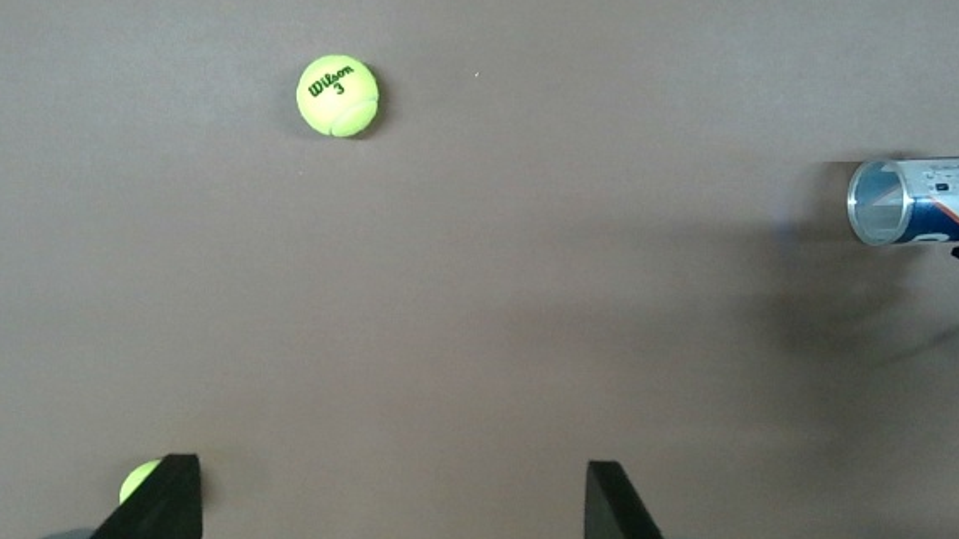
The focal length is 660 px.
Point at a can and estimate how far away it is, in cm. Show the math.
Location: (904, 201)
Opposite edges: (907, 161), (910, 241)
Apparent size = sqrt((910 - 907)^2 + (241 - 161)^2) = 80 px
True size: about 6.8 cm
Depth = focal length * true size / apparent size = 660 * 6.8 / 80 = 56.1 cm
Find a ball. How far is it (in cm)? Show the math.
Location: (337, 95)
Opposite edges: (297, 96), (378, 96)
Apparent size = 378 - 297 = 81 px
True size: about 6.7 cm
Depth = focal length * true size / apparent size = 660 * 6.7 / 81 = 54.6 cm
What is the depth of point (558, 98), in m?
0.587
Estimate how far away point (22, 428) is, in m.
0.646
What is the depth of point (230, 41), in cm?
58.3
